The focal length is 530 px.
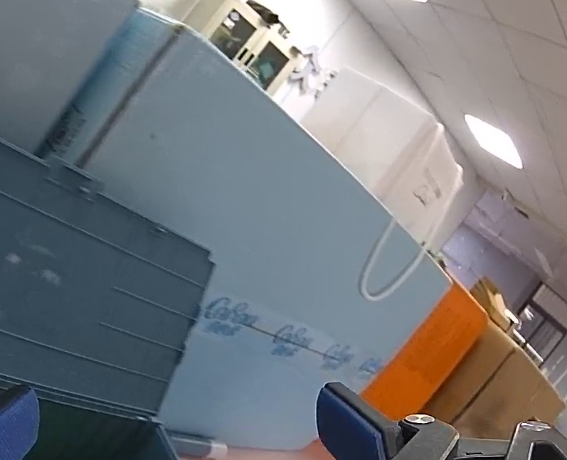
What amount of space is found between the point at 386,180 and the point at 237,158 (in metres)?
0.176

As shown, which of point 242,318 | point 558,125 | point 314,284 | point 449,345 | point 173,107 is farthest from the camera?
point 558,125

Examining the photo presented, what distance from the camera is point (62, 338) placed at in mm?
234

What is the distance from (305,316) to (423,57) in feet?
15.046

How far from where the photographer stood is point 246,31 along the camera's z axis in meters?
3.725

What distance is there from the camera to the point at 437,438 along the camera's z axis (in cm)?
9.5

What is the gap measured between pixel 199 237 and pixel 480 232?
639.6 centimetres

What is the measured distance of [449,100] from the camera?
16.378ft

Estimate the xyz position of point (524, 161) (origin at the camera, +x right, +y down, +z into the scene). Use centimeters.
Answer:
(239.0, -68.2, 481.8)

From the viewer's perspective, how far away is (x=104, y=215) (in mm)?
244

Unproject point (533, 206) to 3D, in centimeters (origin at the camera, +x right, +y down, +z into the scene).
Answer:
(291.9, -30.3, 567.0)

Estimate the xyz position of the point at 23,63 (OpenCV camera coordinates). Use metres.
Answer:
(-0.124, -0.085, 0.231)

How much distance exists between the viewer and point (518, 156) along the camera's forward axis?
4.791m

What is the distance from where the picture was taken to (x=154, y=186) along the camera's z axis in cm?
29.0

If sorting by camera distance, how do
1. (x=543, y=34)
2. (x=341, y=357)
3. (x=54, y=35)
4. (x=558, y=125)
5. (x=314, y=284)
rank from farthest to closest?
(x=558, y=125), (x=543, y=34), (x=341, y=357), (x=314, y=284), (x=54, y=35)

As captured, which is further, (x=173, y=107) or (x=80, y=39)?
(x=173, y=107)

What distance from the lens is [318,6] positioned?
4272 millimetres

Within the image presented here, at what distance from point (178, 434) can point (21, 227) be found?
0.289 m

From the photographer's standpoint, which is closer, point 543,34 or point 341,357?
point 341,357

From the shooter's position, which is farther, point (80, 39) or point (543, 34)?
point (543, 34)

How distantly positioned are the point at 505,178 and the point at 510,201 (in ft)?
1.657

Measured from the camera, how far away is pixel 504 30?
308.2cm

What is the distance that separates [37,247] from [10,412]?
0.424ft
